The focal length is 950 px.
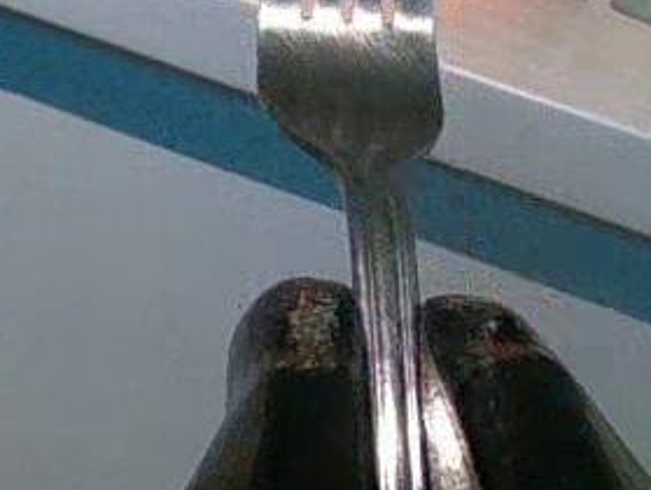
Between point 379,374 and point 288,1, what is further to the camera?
point 288,1

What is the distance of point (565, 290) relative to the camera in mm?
383

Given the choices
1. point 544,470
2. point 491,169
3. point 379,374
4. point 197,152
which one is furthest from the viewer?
point 197,152

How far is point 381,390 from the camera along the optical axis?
87 mm

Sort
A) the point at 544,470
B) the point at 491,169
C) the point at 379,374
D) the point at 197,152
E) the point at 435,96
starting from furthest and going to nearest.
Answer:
the point at 197,152, the point at 491,169, the point at 435,96, the point at 379,374, the point at 544,470

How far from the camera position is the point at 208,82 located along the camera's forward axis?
401 millimetres

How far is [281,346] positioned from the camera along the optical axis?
8.4 cm

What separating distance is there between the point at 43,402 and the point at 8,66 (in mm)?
186

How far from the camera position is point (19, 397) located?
51.8cm

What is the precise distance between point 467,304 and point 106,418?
1.438ft

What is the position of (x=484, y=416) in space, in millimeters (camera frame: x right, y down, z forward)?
(13, 14, 75)

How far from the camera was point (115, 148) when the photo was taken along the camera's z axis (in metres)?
0.431

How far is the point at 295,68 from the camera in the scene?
0.393ft

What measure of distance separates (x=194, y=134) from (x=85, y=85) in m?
0.056

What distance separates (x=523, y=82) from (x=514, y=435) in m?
0.302

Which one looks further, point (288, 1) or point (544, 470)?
point (288, 1)

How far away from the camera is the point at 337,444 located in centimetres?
7.0

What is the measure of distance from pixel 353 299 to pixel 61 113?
36.4 cm

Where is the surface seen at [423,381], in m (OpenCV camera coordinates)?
(0.009, 0.012, 0.085)

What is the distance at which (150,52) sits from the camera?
388 millimetres

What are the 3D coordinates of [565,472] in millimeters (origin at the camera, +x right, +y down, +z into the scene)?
(17, 16, 68)

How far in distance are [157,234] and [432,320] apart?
1.187 feet
